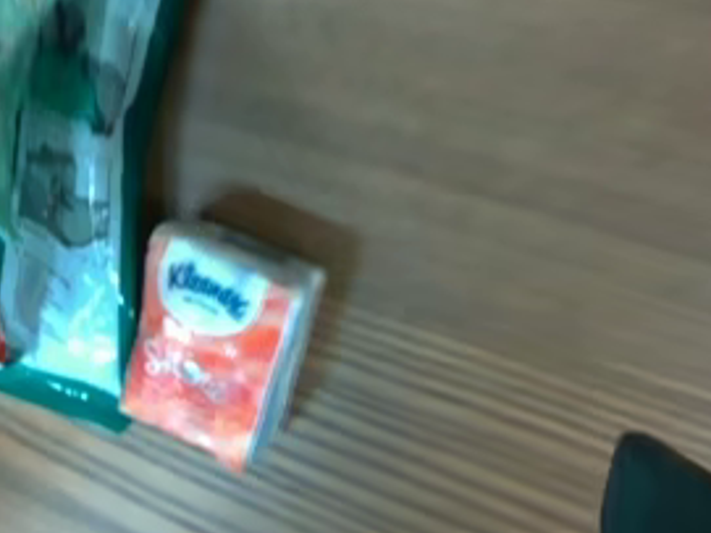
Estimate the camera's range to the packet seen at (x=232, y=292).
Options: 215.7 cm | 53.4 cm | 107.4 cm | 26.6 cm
26.6 cm
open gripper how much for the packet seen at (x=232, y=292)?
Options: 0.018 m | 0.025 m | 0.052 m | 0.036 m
0.052 m
